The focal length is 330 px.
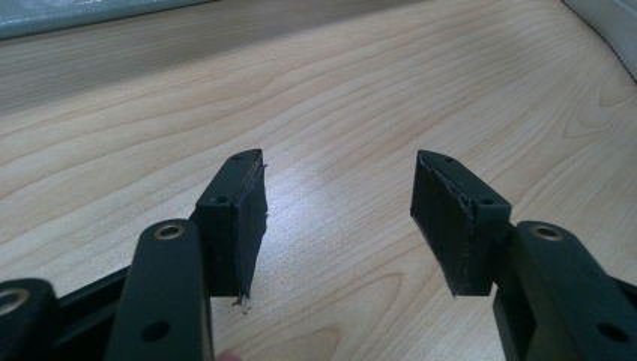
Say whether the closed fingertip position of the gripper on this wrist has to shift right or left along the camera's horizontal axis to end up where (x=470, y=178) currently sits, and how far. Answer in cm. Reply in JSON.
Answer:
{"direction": "right", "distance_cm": 3.3}

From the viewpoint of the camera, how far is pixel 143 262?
0.214 feet

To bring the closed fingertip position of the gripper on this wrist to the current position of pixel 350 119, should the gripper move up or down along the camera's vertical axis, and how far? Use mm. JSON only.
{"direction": "up", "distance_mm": 37}

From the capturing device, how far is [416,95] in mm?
215

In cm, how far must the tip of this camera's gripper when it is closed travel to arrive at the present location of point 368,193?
6.0

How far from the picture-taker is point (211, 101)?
0.171m

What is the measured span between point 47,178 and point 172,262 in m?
0.107

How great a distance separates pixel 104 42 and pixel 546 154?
10.94 inches

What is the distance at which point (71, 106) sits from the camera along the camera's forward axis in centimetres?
14.9

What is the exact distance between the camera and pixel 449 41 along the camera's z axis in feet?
0.842

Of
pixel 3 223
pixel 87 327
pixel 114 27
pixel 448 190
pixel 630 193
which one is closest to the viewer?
pixel 87 327

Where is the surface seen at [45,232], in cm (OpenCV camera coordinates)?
(-10.4, 2.0, 12.3)

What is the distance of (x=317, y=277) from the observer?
5.57 inches

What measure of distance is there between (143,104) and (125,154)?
0.029 metres

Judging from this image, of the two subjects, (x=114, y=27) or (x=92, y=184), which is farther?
(x=114, y=27)

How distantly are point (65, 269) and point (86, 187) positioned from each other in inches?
1.34

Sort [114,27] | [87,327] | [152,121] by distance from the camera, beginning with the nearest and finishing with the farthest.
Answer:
[87,327], [152,121], [114,27]

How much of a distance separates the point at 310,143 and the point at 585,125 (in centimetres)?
22.3

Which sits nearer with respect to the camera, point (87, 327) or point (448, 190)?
point (87, 327)

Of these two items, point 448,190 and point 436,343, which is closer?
point 448,190

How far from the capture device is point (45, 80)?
0.152 metres

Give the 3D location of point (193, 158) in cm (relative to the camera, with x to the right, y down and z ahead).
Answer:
(-5.9, -1.0, 15.3)

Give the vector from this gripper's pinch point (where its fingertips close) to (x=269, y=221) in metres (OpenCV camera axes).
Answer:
(-0.032, 0.017, 0.037)

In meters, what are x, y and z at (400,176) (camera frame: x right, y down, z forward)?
(0.045, -0.002, 0.179)

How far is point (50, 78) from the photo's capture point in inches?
6.03

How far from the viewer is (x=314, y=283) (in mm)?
140

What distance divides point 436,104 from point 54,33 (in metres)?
0.220
